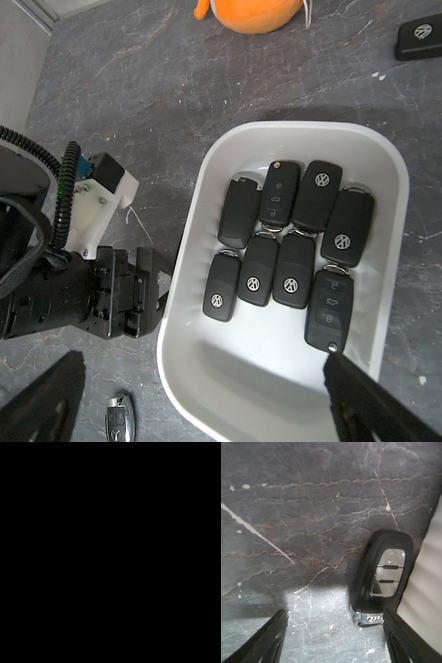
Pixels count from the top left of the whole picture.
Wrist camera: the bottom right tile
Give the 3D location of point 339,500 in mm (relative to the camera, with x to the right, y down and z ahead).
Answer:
(6, -31, 77)

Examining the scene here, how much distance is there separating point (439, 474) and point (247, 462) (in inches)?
4.67

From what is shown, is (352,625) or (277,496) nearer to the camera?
(277,496)

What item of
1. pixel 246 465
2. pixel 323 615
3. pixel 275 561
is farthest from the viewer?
pixel 323 615

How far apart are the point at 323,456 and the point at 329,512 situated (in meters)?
0.03

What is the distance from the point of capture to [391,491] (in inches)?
3.12

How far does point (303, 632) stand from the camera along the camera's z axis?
0.360 feet

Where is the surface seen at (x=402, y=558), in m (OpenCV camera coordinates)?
(0.050, 0.004, 0.085)

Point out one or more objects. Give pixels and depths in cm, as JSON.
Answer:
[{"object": "desk", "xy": [273, 518], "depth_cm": 7.4}]

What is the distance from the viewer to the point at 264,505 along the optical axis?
0.07 m

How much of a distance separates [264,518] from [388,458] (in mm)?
82

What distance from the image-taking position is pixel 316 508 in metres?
0.08

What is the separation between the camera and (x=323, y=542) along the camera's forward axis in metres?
0.09

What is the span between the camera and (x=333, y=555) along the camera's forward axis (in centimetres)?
8.9

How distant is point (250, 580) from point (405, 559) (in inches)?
4.25

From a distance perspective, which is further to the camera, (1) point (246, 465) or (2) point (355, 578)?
(2) point (355, 578)

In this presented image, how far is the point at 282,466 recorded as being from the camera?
0.07 m

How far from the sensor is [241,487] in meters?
0.07
